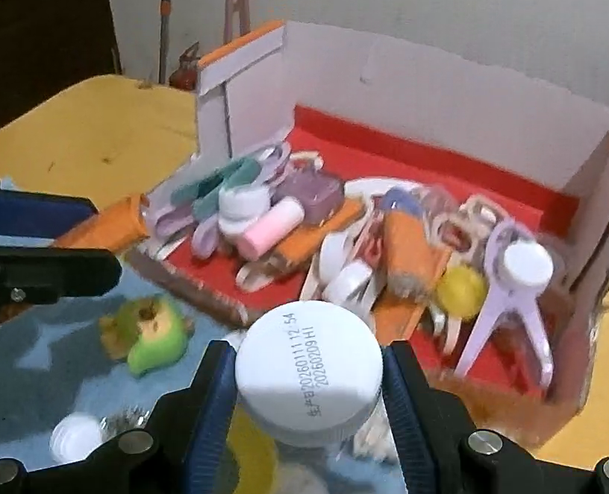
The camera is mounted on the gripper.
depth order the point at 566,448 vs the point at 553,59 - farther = the point at 553,59
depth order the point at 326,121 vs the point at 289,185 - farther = the point at 326,121
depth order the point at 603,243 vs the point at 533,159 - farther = the point at 533,159
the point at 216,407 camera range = 95 millimeters
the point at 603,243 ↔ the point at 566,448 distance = 124 millimeters
